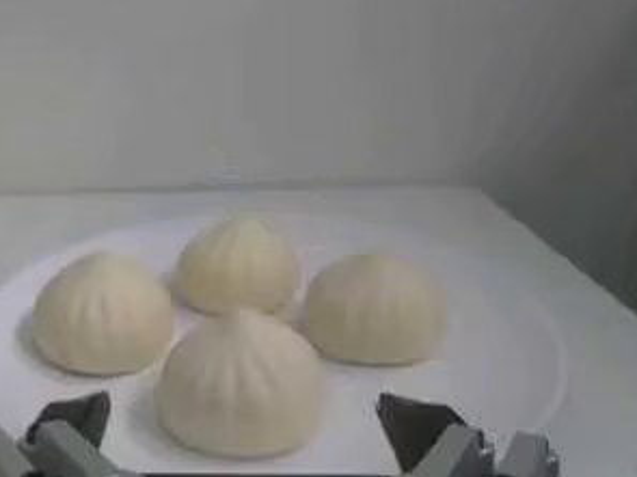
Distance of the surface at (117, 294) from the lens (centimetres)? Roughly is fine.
36
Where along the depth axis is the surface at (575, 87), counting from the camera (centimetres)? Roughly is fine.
69
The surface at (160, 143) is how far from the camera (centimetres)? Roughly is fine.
64
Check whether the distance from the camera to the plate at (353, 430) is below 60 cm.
yes
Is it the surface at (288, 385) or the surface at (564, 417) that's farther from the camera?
surface at (564, 417)
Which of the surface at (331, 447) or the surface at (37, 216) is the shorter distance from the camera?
surface at (331, 447)
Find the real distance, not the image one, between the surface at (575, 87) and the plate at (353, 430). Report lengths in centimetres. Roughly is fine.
47
